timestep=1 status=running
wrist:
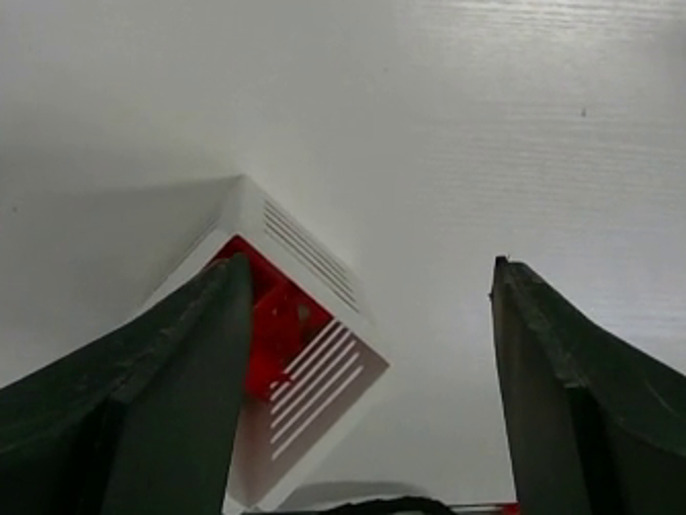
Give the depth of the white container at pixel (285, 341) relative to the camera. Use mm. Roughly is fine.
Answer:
375
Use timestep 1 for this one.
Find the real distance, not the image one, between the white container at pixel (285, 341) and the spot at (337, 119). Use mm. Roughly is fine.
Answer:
104
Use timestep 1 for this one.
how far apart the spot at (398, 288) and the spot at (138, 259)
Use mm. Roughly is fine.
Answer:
123
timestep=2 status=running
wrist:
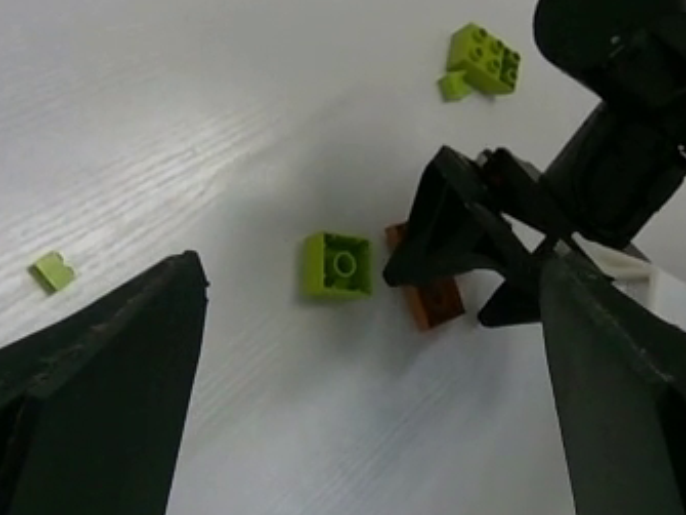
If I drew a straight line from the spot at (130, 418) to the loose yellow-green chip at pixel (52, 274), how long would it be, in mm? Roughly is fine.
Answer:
266
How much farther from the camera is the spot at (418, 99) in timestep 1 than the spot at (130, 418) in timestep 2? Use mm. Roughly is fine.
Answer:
252
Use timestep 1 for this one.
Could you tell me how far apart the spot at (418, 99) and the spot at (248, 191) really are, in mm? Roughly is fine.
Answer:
92
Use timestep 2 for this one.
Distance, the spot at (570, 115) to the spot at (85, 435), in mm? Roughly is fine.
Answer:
549
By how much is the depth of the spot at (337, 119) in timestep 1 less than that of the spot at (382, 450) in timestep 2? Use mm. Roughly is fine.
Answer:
76
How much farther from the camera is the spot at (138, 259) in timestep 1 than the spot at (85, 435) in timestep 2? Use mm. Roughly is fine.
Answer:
278
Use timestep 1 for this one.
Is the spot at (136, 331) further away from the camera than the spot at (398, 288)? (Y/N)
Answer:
N
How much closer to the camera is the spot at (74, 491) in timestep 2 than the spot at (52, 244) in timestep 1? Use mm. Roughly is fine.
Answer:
275
